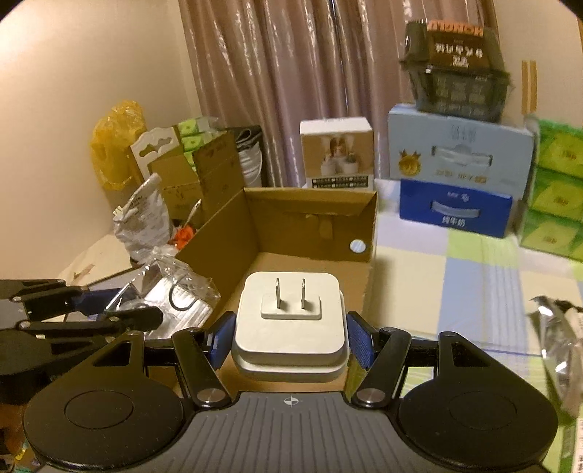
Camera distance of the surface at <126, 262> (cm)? About 104.8 centimeters.
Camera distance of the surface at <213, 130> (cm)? About 126.2 centimeters.
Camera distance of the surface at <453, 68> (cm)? About 29.7 centimeters.
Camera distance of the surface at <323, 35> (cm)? About 107.9 centimeters.
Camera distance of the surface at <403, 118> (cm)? About 39.6 centimeters.
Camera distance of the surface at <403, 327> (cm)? About 32.8 centimeters.
